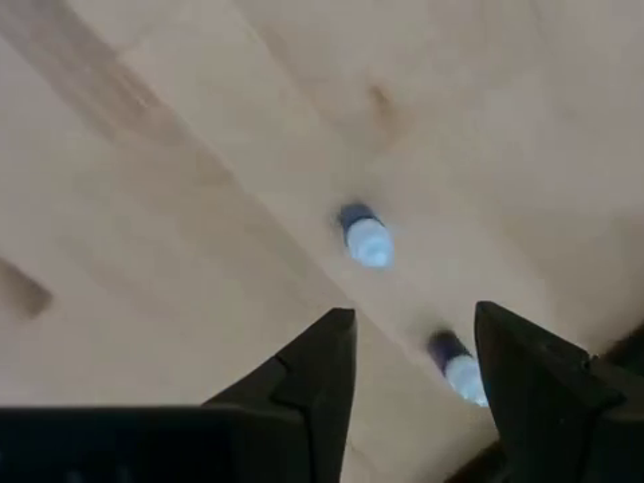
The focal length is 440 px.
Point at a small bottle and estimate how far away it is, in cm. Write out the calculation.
Position in the image: (365, 234)
Edge pixels: (355, 202), (377, 267)
Size in the image = √((377 - 355)² + (267 - 202)²) = 69 px
Actual size ≈ 3.4 cm
Distance = focal length × actual size / size in the image = 440 × 3.4 / 69 = 21.7 cm
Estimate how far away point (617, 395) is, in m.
0.062
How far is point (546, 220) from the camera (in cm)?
24.6
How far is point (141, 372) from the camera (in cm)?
21.5
